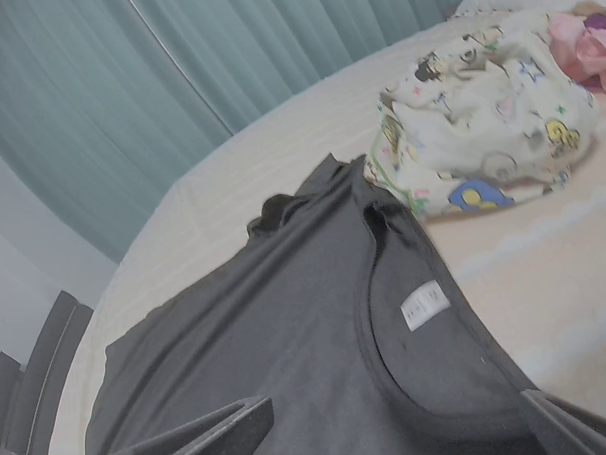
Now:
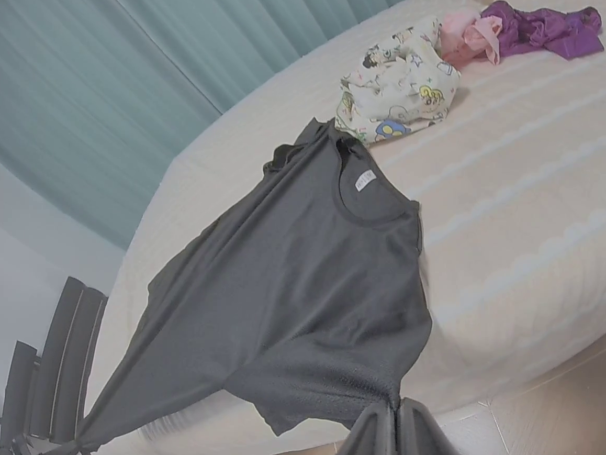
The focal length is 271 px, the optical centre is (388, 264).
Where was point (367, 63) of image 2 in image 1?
[423, 74]
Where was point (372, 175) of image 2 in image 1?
[440, 296]
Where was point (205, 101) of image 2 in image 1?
[216, 120]
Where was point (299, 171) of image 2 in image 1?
[298, 244]
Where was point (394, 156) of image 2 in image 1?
[483, 253]
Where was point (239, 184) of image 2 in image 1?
[219, 242]
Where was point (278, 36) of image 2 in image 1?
[299, 55]
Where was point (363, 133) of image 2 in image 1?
[422, 200]
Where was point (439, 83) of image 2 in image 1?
[578, 118]
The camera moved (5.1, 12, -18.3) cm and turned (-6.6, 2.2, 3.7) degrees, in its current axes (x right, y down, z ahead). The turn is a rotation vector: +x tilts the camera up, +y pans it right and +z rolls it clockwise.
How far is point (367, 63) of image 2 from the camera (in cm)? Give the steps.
In image 1: (423, 74)
Lens distortion: too large to triangulate
Depth by eye ≈ 41.2 cm
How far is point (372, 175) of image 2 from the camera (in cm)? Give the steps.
In image 1: (440, 296)
Lens distortion: small
With the camera's turn undone = (440, 296) rotated by (6.6, -2.2, -3.7) degrees = (430, 262)
Parallax in y = 262 - 175 = 87 px
Pixels from centre = 262 - 264 = -2 px
Depth = (focal length * move down - pixels from centre * move ahead) / parallax = (271 * 12 - (-2) * (-18.3)) / 87 = (3252 - 36.6) / 87 = 3215.4 / 87 = 37.0 cm
